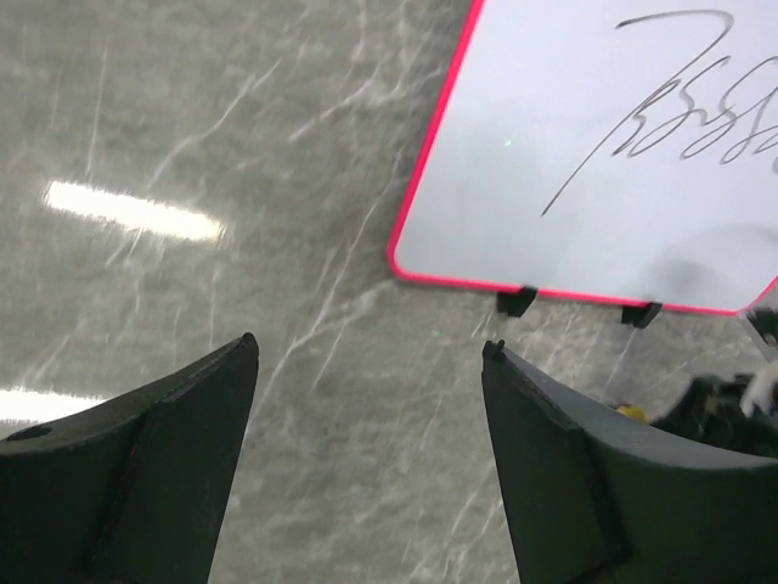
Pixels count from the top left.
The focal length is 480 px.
Right now, the whiteboard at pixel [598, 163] is 26.0 cm from the gripper tips.
